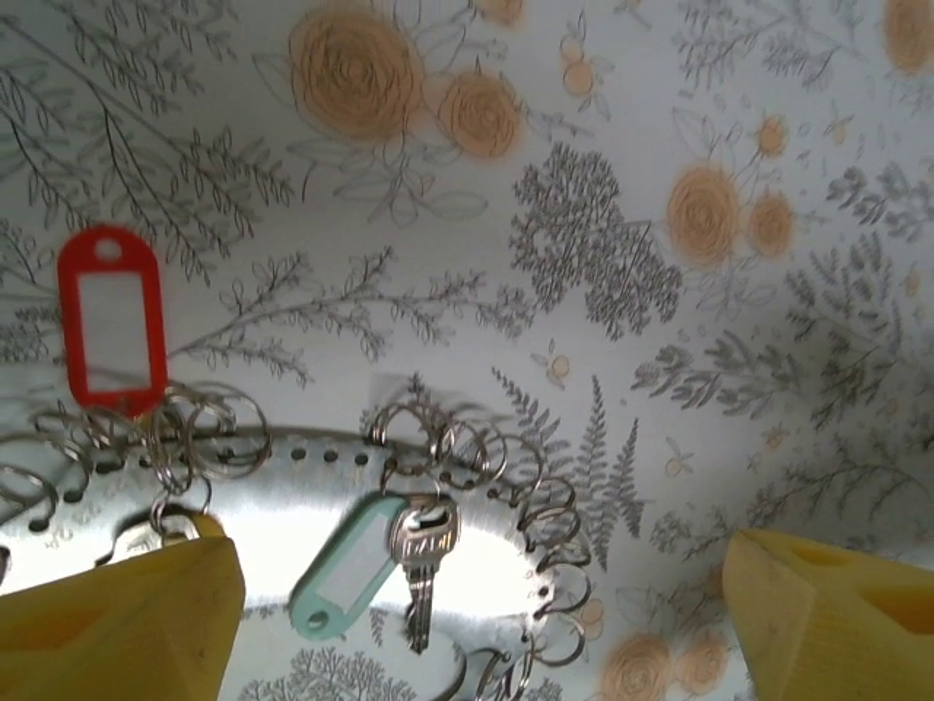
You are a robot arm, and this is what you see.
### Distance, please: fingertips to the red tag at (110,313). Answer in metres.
0.116 metres

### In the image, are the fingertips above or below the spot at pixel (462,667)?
above

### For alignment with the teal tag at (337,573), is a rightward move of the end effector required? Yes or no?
no

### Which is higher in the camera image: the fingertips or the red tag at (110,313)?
the red tag at (110,313)

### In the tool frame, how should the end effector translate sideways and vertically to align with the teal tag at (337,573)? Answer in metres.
0.044 metres to the left, 0.067 metres down

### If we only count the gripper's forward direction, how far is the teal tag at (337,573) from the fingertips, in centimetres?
5.9 centimetres

